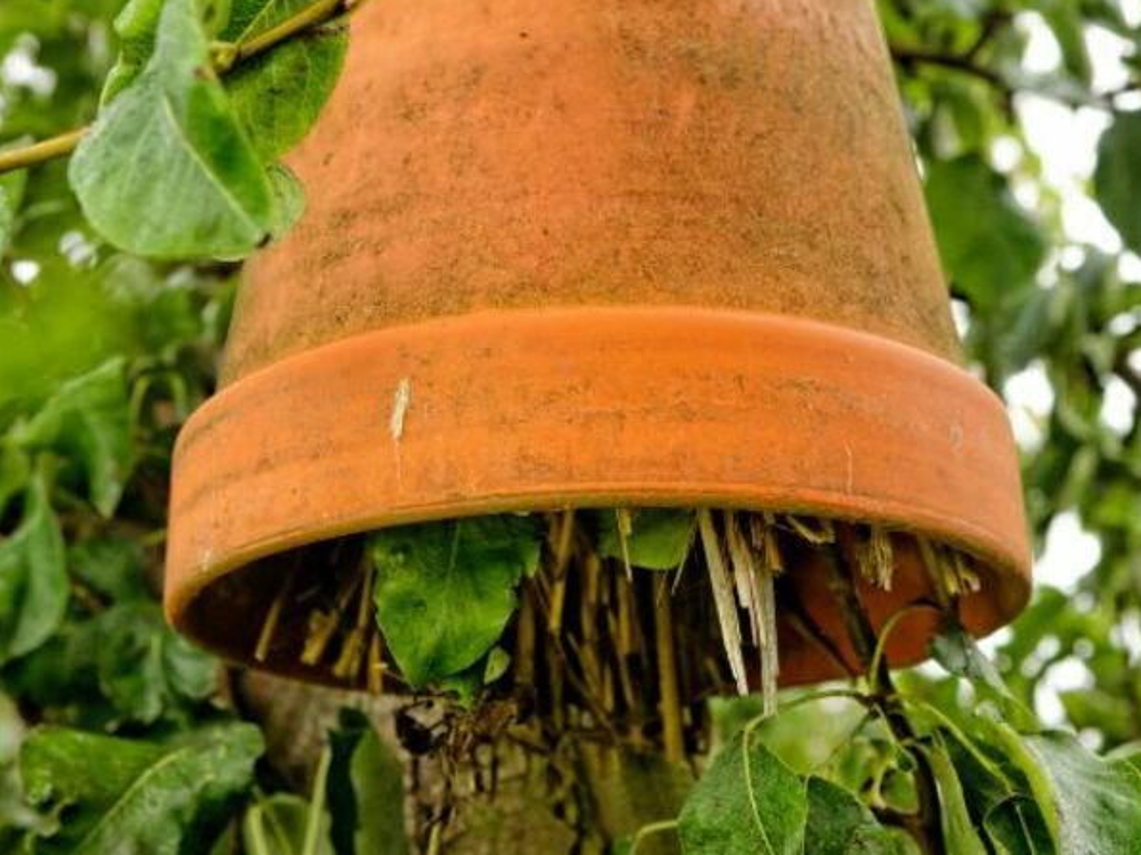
hey which is further back, the green leaf at pixel (177, 146) or the terracotta flower pot at pixel (604, 255)
The terracotta flower pot.
Along its longest axis, how long is the clay pot lip at pixel (594, 498), in m?
About 0.159 metres.
Please tell me how long the pot rim at pixel (579, 368) is. (Unit: m)
About 0.153 metres.
